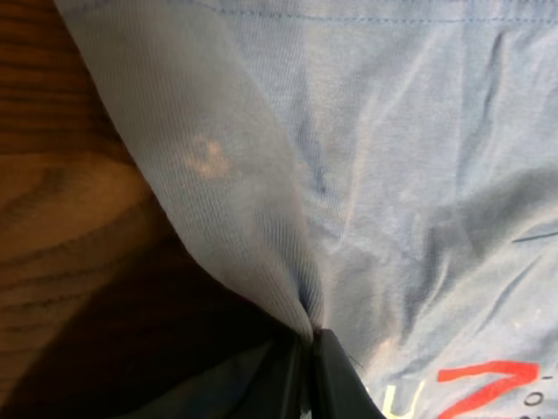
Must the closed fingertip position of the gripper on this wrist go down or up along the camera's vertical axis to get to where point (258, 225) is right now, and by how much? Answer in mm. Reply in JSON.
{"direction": "up", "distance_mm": 29}

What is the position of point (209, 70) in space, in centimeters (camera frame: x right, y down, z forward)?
(-1.9, -3.8, 10.6)

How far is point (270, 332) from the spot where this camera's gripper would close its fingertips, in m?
0.051

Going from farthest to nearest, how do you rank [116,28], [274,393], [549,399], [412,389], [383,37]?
[549,399] → [412,389] → [383,37] → [116,28] → [274,393]

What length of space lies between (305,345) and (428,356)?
3.87 inches

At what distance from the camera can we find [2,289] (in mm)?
114

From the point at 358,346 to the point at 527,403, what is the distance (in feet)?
0.423

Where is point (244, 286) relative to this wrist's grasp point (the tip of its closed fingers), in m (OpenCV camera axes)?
(-0.017, -0.009, 0.026)

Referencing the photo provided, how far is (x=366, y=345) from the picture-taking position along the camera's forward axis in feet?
0.494

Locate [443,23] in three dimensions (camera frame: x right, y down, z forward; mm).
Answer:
(54, -61, 119)

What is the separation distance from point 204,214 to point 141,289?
0.110ft

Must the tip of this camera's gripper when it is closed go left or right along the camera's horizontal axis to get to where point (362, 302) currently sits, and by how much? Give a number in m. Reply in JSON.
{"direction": "right", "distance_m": 0.026}

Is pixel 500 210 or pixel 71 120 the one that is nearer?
pixel 71 120

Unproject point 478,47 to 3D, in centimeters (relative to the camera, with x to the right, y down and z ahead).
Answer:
(6.9, -5.6, 12.5)

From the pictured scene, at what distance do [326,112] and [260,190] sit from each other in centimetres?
3.3

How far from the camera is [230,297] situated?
0.437ft

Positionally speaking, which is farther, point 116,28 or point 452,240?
point 452,240

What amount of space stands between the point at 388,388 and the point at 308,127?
0.396 feet

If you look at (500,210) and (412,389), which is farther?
(412,389)

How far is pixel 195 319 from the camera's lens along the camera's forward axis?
13.3 centimetres

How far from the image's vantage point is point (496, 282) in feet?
0.516

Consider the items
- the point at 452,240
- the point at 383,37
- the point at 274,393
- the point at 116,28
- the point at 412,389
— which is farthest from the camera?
the point at 412,389

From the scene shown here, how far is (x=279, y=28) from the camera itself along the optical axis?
0.363ft

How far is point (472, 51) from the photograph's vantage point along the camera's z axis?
125 millimetres

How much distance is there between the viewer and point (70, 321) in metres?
0.123

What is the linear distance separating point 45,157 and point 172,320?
0.207ft

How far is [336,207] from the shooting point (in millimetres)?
131
